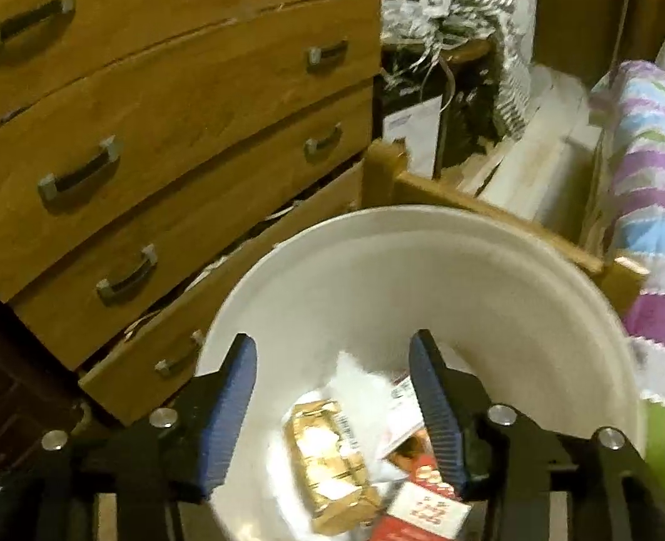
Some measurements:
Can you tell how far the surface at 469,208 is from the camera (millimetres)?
Close to 276 mm.
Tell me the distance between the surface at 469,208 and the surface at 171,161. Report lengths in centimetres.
My estimate is 37 cm.
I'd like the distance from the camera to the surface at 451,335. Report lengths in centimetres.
Roughly 30 cm.
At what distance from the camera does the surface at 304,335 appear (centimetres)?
Close to 28 cm.
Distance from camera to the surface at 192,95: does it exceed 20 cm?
yep
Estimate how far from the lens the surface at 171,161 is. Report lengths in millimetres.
Estimated at 448 mm.
